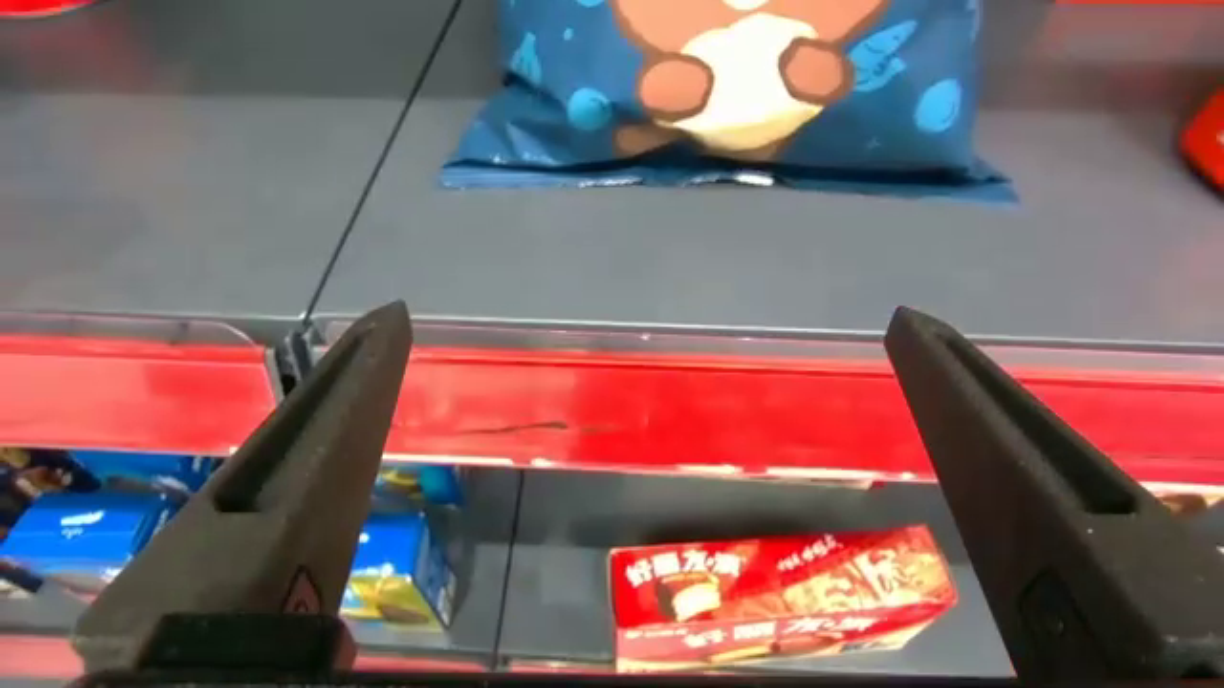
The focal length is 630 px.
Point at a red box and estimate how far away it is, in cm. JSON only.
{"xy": [750, 601], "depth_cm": 44.4}
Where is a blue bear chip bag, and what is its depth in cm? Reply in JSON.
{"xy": [809, 94], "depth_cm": 20.2}
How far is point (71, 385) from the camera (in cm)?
20.5
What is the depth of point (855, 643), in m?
0.493
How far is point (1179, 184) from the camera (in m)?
0.243
